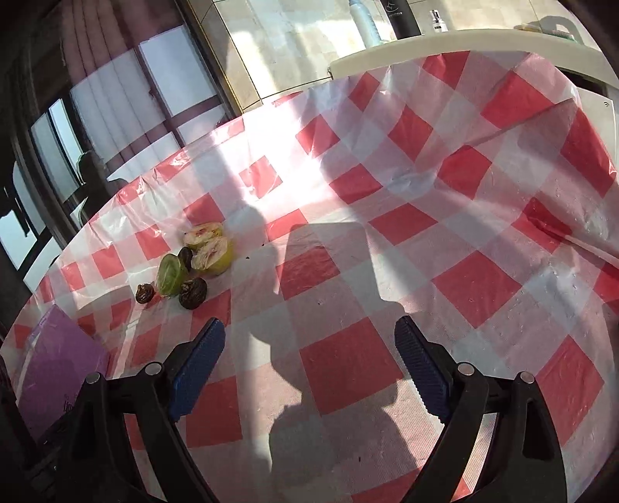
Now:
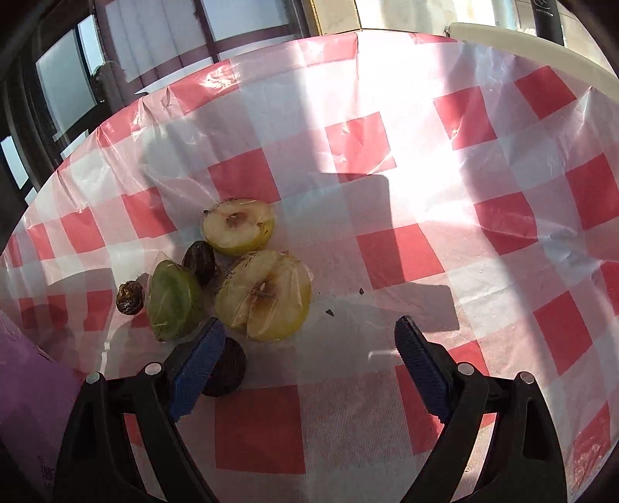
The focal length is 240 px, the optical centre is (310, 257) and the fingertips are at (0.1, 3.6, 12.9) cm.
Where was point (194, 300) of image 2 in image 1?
[182, 268]
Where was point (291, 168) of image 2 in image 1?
[226, 199]
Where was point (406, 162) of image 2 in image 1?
[287, 177]
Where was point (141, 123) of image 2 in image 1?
[143, 189]
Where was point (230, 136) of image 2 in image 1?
[191, 189]
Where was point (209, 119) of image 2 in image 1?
[179, 182]
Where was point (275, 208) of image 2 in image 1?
[223, 224]
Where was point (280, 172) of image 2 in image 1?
[221, 203]
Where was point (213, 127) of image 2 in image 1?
[182, 186]
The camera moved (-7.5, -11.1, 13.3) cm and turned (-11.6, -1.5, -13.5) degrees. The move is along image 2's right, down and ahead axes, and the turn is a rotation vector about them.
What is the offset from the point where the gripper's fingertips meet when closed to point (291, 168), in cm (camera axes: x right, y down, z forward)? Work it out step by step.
Same point in image 1: (226, 199)
Lens distortion: too large to triangulate
Depth ≈ 20.2 cm
Right of the camera ≈ -1.8 cm
Down from the camera ≈ -7.9 cm
From the fingertips = (right, down, depth) - fingertips = (-1.8, -7.9, 20.2) - (0.1, 3.6, 12.9) = (-1.9, -11.5, 7.3) cm
Is that point where the fingertips would close? no
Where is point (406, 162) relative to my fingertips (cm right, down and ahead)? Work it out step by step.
Same point in image 1: (287, 177)
Lens distortion: too large to triangulate
Depth ≈ 19.2 cm
Right of the camera ≈ 8.6 cm
Down from the camera ≈ -8.6 cm
From the fingertips = (right, down, depth) - fingertips = (8.6, -8.6, 19.2) - (0.1, 3.6, 12.9) = (8.5, -12.2, 6.3) cm
Is that point where the fingertips would close? no
